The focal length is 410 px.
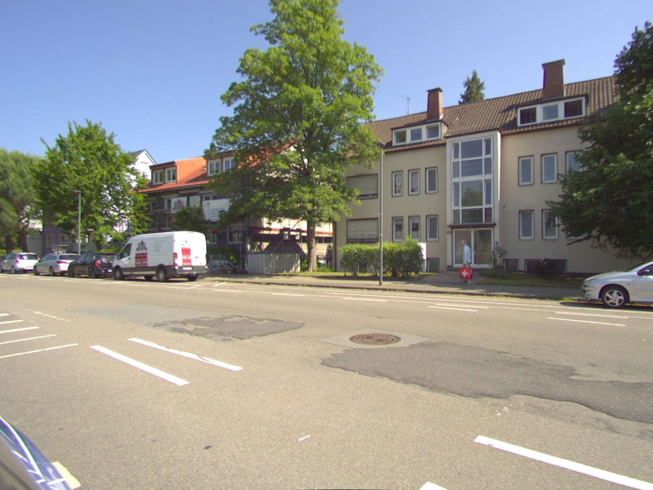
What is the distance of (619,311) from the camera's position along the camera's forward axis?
9680mm

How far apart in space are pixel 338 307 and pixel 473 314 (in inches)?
133

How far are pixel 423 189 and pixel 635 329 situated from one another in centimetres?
1791

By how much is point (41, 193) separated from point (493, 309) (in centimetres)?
3613

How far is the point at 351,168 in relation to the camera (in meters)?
27.2

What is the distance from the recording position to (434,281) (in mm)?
18381

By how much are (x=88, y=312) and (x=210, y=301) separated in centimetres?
313

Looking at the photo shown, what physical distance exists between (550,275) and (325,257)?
23459 millimetres

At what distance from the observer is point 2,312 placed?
414 inches

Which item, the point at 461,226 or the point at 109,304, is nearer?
the point at 109,304

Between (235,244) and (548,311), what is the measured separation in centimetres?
2711

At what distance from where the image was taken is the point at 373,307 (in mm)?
10522

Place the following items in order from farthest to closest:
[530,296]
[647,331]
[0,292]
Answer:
1. [0,292]
2. [530,296]
3. [647,331]

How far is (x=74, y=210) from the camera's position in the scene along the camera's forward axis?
33.6 meters

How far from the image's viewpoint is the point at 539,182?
819 inches

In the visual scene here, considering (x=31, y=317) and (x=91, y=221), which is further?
(x=91, y=221)

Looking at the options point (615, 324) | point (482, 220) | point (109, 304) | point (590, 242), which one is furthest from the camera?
point (482, 220)

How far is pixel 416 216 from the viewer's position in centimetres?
2469

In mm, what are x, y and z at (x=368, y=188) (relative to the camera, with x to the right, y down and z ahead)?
(2769, -3602, 26621)

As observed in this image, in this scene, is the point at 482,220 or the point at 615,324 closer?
the point at 615,324

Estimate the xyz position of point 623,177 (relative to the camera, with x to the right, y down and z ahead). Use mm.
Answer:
(10032, -2206, 13291)

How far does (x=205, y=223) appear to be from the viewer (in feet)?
99.6

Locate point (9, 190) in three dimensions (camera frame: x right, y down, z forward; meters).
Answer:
(-28.19, -4.77, 37.73)
